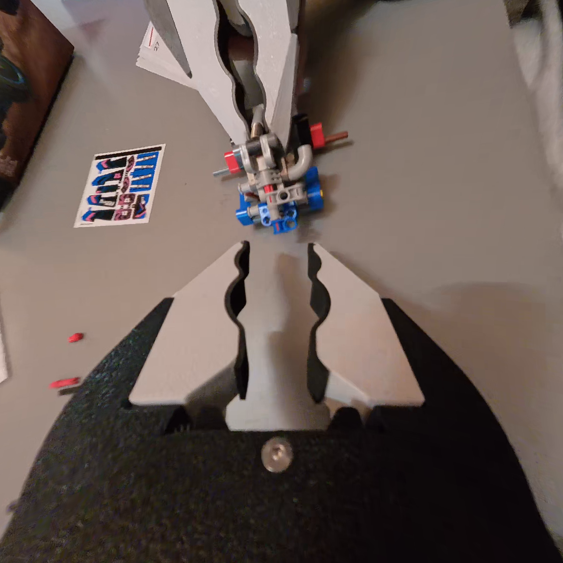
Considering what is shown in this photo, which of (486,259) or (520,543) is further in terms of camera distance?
(486,259)

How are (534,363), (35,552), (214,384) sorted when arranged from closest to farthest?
(35,552) → (214,384) → (534,363)

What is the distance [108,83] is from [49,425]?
34.0 cm

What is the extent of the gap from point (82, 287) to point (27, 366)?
7.7cm

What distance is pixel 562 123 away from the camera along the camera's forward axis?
0.610ft

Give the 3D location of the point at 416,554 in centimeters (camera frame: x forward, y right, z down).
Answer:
(4.1, 2.0, 4.0)

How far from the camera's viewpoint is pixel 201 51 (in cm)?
14.3

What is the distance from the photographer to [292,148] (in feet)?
0.59

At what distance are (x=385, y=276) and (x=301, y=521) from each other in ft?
0.45

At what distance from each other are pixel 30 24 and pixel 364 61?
0.35 meters

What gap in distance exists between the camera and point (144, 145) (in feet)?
0.80

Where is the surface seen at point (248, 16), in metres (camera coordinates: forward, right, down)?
(0.133, -0.018, -0.140)

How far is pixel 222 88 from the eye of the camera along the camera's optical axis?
14.7 centimetres

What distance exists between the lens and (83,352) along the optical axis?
0.683 feet

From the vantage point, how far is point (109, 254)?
0.23 meters

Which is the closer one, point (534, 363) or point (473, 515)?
point (473, 515)

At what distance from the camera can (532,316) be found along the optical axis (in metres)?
0.14

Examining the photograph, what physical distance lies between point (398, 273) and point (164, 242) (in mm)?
176

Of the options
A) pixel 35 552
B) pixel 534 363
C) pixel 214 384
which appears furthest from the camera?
pixel 534 363

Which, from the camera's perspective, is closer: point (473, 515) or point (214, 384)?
point (473, 515)

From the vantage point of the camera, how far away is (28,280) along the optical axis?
9.61 inches

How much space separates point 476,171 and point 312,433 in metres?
0.18

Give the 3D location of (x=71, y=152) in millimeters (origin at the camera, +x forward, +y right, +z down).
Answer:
(272, -223, -138)
